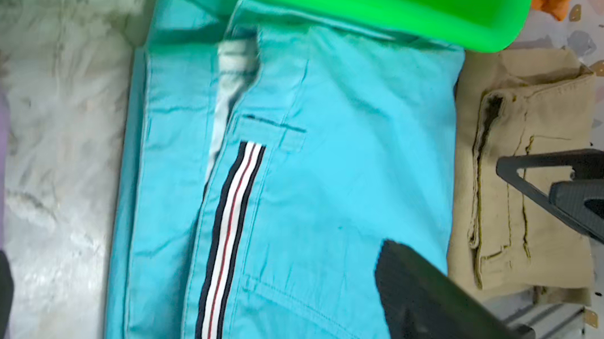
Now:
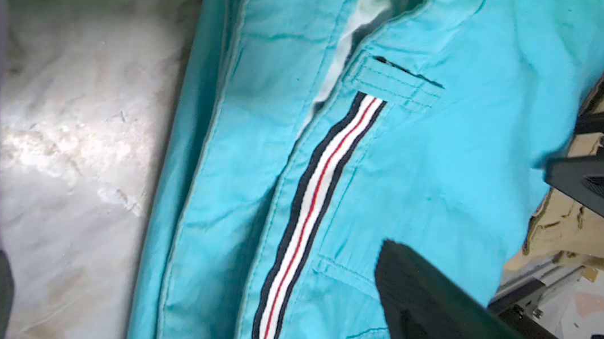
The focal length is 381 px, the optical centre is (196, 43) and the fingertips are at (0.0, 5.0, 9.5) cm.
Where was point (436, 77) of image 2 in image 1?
[297, 124]
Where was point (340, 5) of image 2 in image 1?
[208, 86]
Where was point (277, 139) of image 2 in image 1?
[189, 179]
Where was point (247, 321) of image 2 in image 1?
[189, 327]
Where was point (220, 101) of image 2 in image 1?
[142, 155]
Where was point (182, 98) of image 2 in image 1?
[124, 162]
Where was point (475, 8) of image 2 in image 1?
[301, 75]
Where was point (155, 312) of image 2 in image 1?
[121, 333]
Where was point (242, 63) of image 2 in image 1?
[152, 129]
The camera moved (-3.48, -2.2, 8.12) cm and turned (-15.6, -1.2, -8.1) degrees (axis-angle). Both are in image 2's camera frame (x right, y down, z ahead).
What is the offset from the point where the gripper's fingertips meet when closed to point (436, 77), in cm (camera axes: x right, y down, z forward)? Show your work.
Match in image 1: (297, 124)
Lens distortion: small
Corrected for the turn = (297, 124) rotated by (15.6, 1.2, 8.1) degrees = (298, 33)
Shift in x = 298 - 436 = -138 px
Pixels from centre = 298 - 196 = 102 px
Depth = (focal length * move right - pixels from centre * move ahead) / shift = (381 * (-3.48) - 102 * 8.12) / (-138) = (-1325.88 - 828.24) / (-138) = -2154.12 / (-138) = 15.6 cm
Right of the camera = (x - centre x) * depth / focal length = (436 - 196) * 15.6 / 381 = 9.8 cm
Down from the camera = (y - centre y) * depth / focal length = (77 - 43) * 15.6 / 381 = 1.4 cm
From the fingertips = (right, down, depth) - fingertips = (9.8, 1.4, 15.6) - (0.0, 5.0, 9.5) = (9.8, -3.6, 6.1) cm
Between the fingers? no
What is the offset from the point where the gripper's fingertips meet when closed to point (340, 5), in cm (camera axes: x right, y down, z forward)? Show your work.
Match in image 1: (208, 86)
Lens distortion: small
Corrected for the turn = (208, 86) rotated by (15.6, 1.2, 8.1) degrees = (217, -16)
Shift in x = 217 - 340 = -123 px
Pixels from centre = 217 - 196 = 21 px
Depth = (focal length * move right - pixels from centre * move ahead) / shift = (381 * (-3.48) - 21 * 8.12) / (-123) = (-1325.88 - 170.52) / (-123) = -1496.4 / (-123) = 12.2 cm
Right of the camera = (x - centre x) * depth / focal length = (340 - 196) * 12.2 / 381 = 4.6 cm
Down from the camera = (y - centre y) * depth / focal length = (5 - 43) * 12.2 / 381 = -1.2 cm
From the fingertips = (right, down, depth) - fingertips = (4.6, -1.2, 12.2) - (0.0, 5.0, 9.5) = (4.6, -6.2, 2.7) cm
Between the fingers? no
